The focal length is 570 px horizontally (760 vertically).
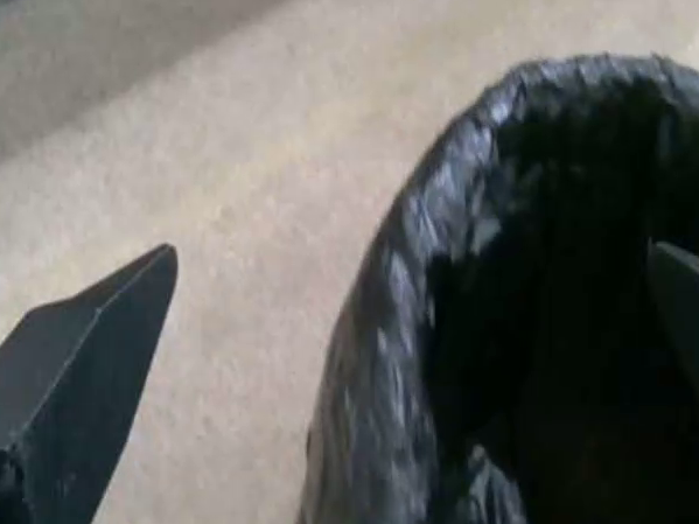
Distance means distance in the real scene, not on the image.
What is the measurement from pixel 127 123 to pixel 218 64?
0.098 meters

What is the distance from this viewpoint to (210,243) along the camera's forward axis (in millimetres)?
471

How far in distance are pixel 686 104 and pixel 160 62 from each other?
461mm

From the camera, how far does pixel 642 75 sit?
0.678ft

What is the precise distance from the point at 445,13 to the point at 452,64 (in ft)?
0.206

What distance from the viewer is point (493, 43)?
637 mm

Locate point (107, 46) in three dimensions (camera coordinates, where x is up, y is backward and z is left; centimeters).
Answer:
(15.2, -53.9, 22.6)

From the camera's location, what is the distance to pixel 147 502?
1.253 feet

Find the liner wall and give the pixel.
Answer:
[405, 292]

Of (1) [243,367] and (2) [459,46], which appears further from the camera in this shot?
(2) [459,46]

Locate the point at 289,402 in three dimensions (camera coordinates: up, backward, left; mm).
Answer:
(-78, -427, 44)

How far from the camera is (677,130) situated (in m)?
0.207

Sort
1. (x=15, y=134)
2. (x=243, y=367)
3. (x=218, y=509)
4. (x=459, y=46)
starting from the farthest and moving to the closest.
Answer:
1. (x=459, y=46)
2. (x=15, y=134)
3. (x=243, y=367)
4. (x=218, y=509)

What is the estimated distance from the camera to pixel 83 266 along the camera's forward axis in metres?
0.443

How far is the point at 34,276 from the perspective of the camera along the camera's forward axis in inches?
17.06

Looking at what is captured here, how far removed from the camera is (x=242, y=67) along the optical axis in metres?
0.558

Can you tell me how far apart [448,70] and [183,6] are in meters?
0.277
